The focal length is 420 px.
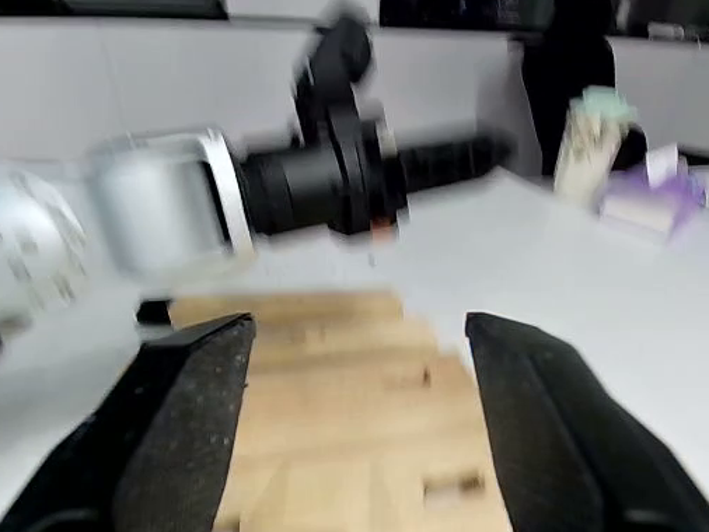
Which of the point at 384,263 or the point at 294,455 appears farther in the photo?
the point at 384,263

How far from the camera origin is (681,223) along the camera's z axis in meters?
0.611

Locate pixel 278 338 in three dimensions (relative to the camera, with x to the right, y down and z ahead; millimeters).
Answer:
(-63, 60, 351)

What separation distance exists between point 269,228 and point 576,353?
0.171 metres

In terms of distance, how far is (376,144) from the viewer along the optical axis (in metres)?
0.237

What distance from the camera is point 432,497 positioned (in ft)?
0.734

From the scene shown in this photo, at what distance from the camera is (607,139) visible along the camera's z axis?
64.6cm

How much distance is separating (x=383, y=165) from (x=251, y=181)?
7.2cm

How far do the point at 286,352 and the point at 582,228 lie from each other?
493mm

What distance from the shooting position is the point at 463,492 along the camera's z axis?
0.742 ft

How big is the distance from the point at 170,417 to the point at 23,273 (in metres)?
0.153

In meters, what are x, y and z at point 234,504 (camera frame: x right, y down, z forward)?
(-0.063, 0.127, 0.220)

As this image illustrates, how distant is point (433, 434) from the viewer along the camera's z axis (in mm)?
259

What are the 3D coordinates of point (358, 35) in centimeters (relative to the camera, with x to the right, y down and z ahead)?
(0.2, -12.5, 24.4)

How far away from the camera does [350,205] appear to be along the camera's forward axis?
0.229 metres

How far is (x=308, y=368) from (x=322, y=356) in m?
0.019

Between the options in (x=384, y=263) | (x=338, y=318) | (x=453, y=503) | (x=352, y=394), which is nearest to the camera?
(x=453, y=503)

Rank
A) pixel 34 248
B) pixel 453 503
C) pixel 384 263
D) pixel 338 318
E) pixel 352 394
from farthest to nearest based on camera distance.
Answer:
1. pixel 384 263
2. pixel 338 318
3. pixel 352 394
4. pixel 453 503
5. pixel 34 248

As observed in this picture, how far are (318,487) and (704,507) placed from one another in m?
0.213

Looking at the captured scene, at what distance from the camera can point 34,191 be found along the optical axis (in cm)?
17.6

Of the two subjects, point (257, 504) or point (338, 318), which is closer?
point (257, 504)

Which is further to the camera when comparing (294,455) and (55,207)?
(294,455)

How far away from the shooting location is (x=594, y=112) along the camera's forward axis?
638 mm
